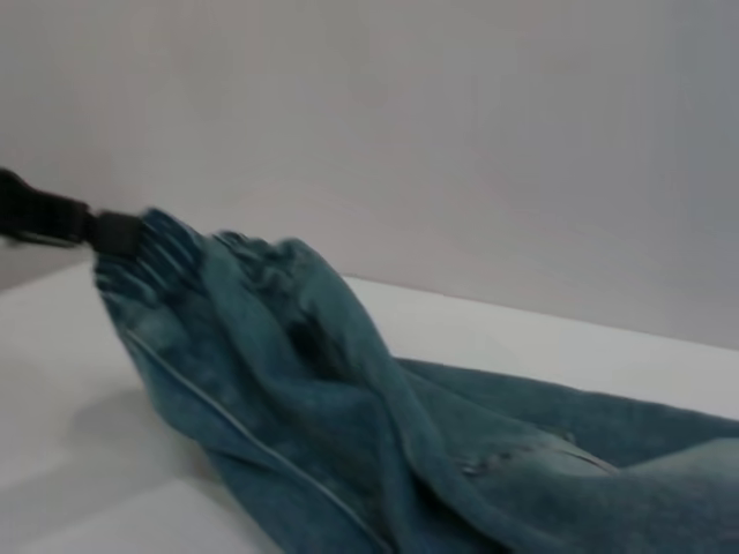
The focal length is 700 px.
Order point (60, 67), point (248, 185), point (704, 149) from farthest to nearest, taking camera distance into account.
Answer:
point (60, 67) > point (248, 185) > point (704, 149)

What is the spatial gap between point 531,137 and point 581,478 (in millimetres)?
197

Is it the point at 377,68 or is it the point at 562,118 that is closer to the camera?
the point at 562,118

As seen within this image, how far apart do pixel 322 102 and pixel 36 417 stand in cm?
27.6

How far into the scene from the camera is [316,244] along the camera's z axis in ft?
1.894

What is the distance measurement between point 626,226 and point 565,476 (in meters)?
0.158

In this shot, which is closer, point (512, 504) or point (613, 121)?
point (512, 504)

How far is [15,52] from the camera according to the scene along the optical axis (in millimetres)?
741

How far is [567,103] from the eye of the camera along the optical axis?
379mm

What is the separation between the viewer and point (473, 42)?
39.8cm

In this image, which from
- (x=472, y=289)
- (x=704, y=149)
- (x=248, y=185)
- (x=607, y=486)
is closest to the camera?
(x=607, y=486)

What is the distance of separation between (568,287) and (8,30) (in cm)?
63.1

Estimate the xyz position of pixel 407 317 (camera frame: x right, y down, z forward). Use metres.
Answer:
(0.021, 0.028, 0.493)

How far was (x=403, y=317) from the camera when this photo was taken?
494 mm

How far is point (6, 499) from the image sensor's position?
1.173ft

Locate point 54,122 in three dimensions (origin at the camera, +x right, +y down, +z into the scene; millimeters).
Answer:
(-349, -169, 764)

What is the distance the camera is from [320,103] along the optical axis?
49.7 centimetres

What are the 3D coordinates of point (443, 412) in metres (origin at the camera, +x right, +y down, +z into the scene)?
(0.034, 0.068, 0.355)

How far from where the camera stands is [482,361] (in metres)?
0.421

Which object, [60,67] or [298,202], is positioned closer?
[298,202]

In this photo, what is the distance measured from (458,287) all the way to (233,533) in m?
0.247

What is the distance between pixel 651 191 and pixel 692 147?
0.105 ft

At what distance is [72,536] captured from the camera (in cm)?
32.6
